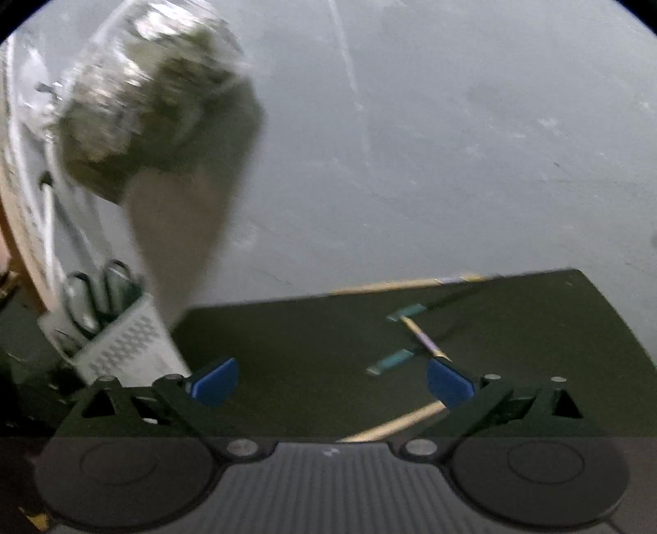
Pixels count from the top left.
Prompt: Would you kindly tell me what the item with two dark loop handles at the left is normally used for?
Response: Scissors are normally used for cutting things such as paper or string.

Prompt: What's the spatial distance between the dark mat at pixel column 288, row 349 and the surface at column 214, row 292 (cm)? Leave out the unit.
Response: 20.6

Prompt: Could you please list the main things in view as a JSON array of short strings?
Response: ["clear plastic bag with greenish contents", "scissors with dark handles", "white perforated holder", "dark mat", "thin light-coloured sticks", "small teal pieces", "grey surface", "black gripper with blue tips"]

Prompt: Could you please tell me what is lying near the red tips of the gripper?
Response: The gripper's tips are blue, not red.

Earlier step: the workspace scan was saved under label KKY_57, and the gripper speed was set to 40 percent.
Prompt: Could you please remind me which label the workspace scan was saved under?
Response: KKY_57

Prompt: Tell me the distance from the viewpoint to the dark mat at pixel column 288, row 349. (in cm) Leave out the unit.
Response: 38.0

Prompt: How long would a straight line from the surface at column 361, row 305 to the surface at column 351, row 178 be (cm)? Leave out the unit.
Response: 17.5

